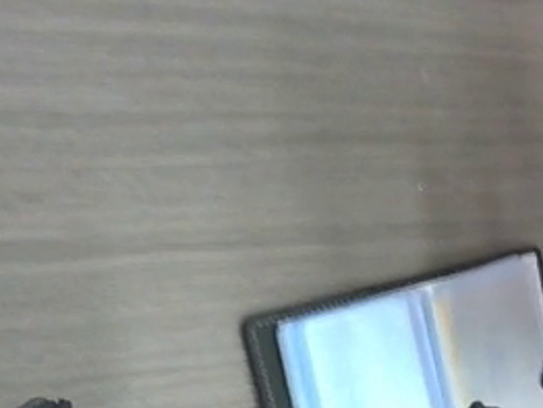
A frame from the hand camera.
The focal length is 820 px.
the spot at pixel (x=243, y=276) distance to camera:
31.7 cm
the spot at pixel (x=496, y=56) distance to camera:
39.5 cm
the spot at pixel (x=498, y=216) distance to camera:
38.0 cm
